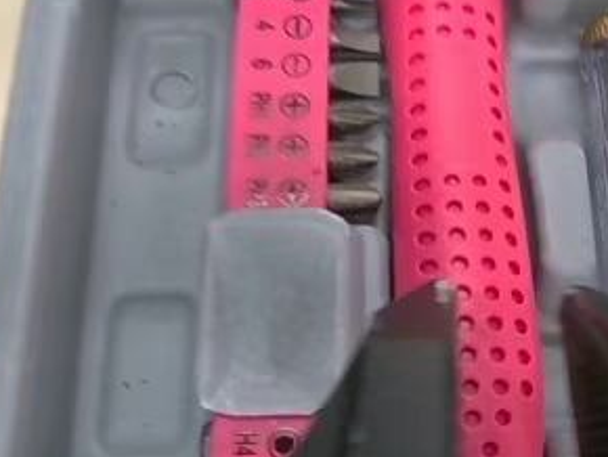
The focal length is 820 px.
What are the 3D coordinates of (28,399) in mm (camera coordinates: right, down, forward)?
(-38, 24, 122)

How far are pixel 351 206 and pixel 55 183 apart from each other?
4.5 cm

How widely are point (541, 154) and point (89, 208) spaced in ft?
0.24

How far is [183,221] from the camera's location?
14.0cm

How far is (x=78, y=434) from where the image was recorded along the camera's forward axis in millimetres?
127

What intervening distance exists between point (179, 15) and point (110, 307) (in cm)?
5.4

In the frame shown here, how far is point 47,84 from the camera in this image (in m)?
0.14

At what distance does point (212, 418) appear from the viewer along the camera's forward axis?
0.12 m

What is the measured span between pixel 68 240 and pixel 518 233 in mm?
70

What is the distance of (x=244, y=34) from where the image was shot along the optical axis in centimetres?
14.1

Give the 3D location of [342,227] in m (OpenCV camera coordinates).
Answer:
(0.006, 0.000, 0.127)

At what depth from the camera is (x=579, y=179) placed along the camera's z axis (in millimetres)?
131

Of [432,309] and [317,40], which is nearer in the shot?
[432,309]

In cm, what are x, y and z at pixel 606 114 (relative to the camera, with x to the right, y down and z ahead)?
(5.0, -1.9, 13.4)

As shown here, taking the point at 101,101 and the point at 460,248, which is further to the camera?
the point at 101,101

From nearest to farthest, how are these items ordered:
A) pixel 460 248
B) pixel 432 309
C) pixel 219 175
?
pixel 432 309, pixel 460 248, pixel 219 175

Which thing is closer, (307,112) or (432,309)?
(432,309)

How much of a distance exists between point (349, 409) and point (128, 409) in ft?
0.21

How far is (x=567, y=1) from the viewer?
5.48 inches

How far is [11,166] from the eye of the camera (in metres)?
0.13

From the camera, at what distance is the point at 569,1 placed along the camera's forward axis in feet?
0.46

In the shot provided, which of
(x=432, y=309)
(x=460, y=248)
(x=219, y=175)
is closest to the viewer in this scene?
(x=432, y=309)

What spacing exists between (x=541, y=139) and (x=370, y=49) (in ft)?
0.11
